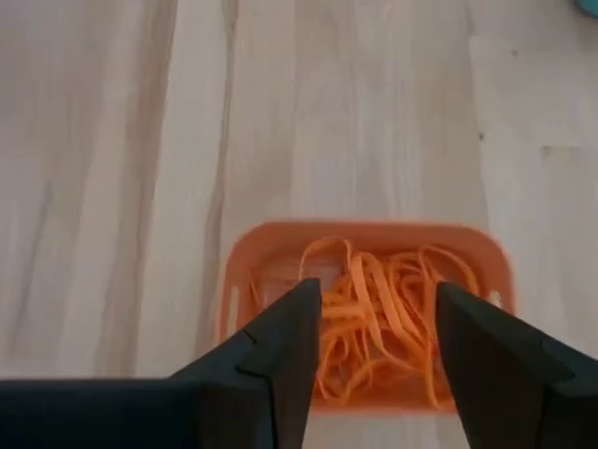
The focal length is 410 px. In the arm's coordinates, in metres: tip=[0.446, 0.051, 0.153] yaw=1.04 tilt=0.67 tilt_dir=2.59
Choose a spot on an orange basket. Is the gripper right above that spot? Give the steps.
Orange basket: pixel (265, 251)
Going straight down, the gripper lands at: (358, 326)
Gap right in the image ≈ -0.056 m
Gap up in the image ≈ 0.044 m
Image right, in the arm's axes = (cos(yaw), sin(yaw)) = (cos(1.04), sin(1.04)) = (0.506, 0.862)
Image up, in the arm's axes = (-sin(yaw), cos(yaw)) = (-0.862, 0.506)
Move = gap right × image right + gap up × image up = -0.056 × (0.506, 0.862) + 0.044 × (-0.862, 0.506) = (-0.066, -0.026) m
Goal = tip + move = (0.446, 0.051) + (-0.066, -0.026) = (0.380, 0.025) m
Distance to move = √((-0.066)² + (-0.026)²) = 0.071 m
Lined up (within 0.02 m)? 0.071 ≥ 0.02, so no
